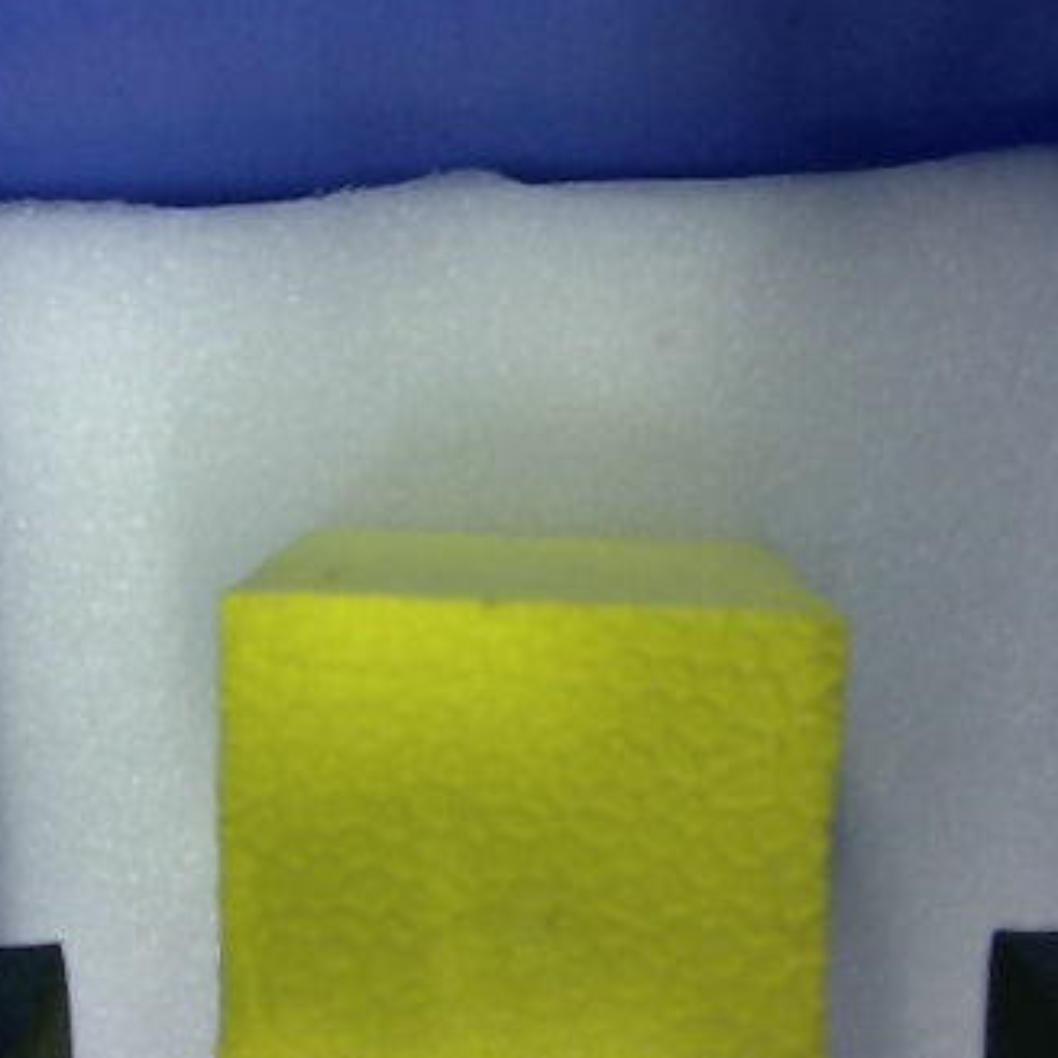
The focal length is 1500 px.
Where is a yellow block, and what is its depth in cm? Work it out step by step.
Pixel: (522, 871)
Endpoints: (223, 897), (831, 901)
Apparent span = sqrt((831 - 223)**2 + (901 - 897)**2) = 608 px
Real span ~ 5.9 cm
Depth = focal length * real span / apparent span = 1500 * 5.9 / 608 = 14.6 cm
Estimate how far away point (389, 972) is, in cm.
14.8
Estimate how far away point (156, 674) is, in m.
0.201
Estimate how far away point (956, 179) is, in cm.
19.0
